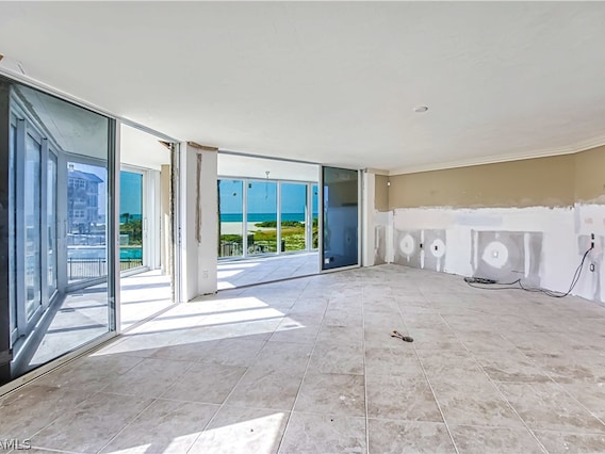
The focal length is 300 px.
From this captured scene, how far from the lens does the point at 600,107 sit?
300 centimetres

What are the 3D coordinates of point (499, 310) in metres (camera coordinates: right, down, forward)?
(2.60, 1.11, 3.98)

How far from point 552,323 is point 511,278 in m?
2.12

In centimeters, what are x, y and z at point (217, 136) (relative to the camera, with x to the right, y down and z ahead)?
(-117, -124, 404)

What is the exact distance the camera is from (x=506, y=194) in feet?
18.2

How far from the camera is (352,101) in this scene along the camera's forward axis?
278 cm

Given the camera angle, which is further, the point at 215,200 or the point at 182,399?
the point at 215,200

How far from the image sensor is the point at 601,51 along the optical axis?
6.42ft

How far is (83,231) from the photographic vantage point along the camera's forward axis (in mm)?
2809

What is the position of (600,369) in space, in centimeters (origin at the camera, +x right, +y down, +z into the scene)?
(244, 117, 248)

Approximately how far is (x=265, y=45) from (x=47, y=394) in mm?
2822

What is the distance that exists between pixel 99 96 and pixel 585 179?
6.36 m

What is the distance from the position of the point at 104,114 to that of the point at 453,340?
422 centimetres

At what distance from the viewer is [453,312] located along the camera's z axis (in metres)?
3.90

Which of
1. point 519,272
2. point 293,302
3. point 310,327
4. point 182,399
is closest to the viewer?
point 182,399

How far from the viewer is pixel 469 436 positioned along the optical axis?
1712 millimetres

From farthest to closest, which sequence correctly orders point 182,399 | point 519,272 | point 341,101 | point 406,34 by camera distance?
1. point 519,272
2. point 341,101
3. point 182,399
4. point 406,34

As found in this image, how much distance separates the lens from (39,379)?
2255 mm

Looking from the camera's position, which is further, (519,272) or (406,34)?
(519,272)

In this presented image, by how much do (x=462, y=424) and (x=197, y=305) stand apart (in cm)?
345

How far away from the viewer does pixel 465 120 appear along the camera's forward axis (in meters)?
3.39

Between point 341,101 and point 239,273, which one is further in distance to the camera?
point 239,273

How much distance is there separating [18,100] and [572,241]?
6.95m
